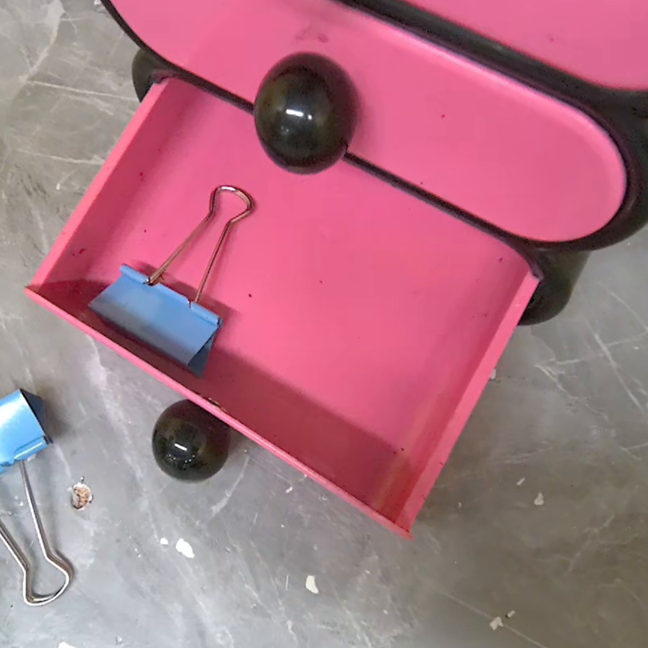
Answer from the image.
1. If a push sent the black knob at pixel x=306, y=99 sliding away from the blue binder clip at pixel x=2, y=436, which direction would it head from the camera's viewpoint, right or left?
right
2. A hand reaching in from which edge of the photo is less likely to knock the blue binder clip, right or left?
right
